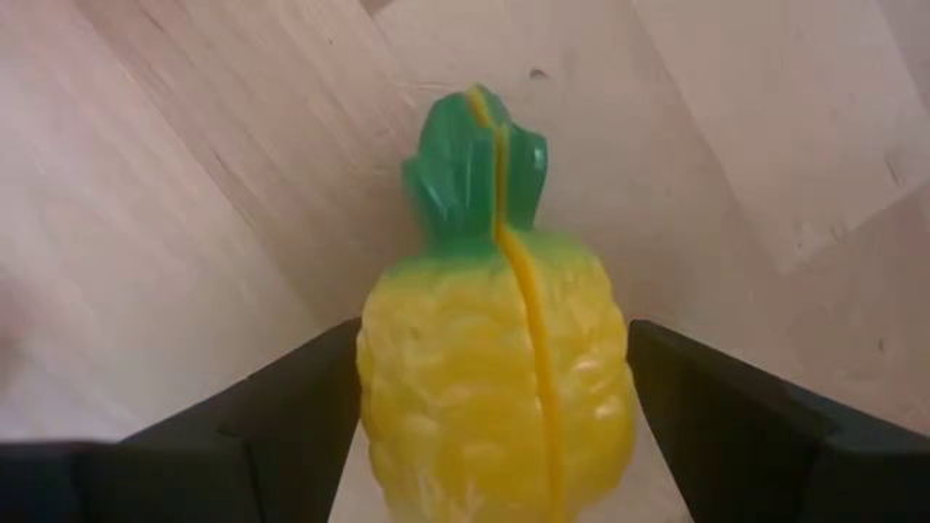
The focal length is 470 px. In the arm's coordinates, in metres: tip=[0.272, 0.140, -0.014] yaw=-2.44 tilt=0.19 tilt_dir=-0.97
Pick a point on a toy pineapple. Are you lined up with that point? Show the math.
Toy pineapple: pixel (499, 400)
Going straight down, the gripper lands at: (508, 335)
Offset right in the image ~ -0.006 m
Offset up in the image ~ 0.002 m
Image right, in the arm's axes = (cos(yaw), sin(yaw)) = (cos(-2.44), sin(-2.44)) = (-0.764, -0.645)
Image up, in the arm's axes = (-sin(yaw), cos(yaw)) = (0.645, -0.764)
Move = offset right * image right + offset up * image up = -0.006 * (-0.764, -0.645) + 0.002 * (0.645, -0.764) = (0.006, 0.002) m
Goal = tip + move = (0.272, 0.140) + (0.006, 0.002) = (0.278, 0.142) m
Distance to move = sqrt(0.006**2 + 0.002**2) = 0.006 m
Lined up (within 0.02 m)? 0.006 < 0.02, so yes
